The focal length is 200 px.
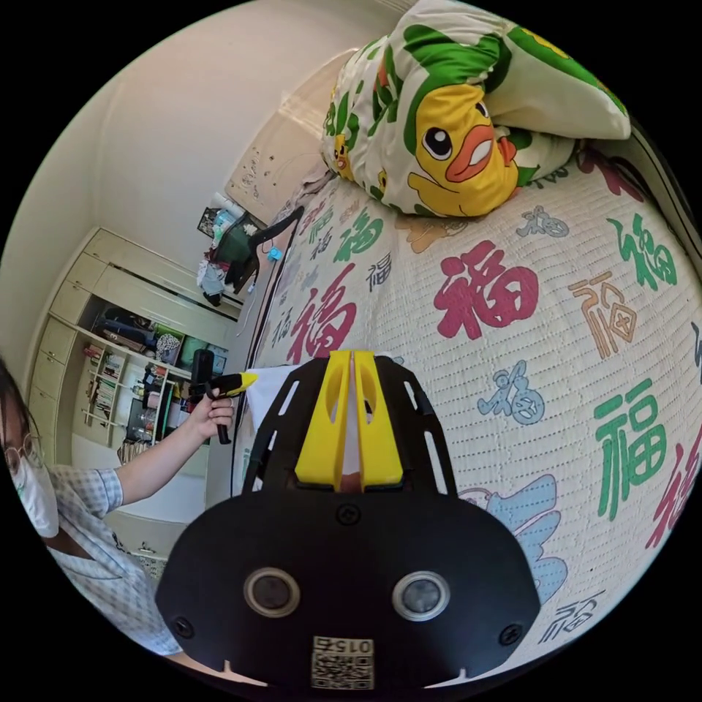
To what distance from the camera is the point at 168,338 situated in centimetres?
193.1

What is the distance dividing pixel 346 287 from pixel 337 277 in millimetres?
58

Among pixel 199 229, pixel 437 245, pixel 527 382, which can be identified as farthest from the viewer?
pixel 199 229

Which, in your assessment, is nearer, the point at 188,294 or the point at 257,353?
the point at 257,353

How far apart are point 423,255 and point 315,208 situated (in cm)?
87.8

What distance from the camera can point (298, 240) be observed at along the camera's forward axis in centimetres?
82.9

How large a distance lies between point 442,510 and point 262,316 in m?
0.890

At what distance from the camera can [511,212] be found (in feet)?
0.600

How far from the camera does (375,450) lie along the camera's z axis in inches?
2.60

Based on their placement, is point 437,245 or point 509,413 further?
point 437,245

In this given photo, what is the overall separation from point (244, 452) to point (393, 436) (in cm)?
62.8

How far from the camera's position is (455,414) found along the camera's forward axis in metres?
0.177

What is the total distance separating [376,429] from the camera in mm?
73

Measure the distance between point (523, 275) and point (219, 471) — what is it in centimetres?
103.1

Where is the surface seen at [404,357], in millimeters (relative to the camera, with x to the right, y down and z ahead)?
(63, 2, 238)

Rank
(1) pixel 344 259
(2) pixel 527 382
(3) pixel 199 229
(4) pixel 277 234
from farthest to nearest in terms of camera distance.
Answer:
(3) pixel 199 229
(4) pixel 277 234
(1) pixel 344 259
(2) pixel 527 382

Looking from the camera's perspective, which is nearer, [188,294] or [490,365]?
[490,365]

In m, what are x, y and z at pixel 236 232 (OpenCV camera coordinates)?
(-0.998, -1.072, 1.449)

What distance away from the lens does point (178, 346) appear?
2026mm

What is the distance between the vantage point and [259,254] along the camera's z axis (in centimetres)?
123.5

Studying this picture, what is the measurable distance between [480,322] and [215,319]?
2.976 meters

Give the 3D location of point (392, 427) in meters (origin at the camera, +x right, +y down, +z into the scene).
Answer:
(0.016, 0.027, 0.074)

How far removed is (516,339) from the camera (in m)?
0.156
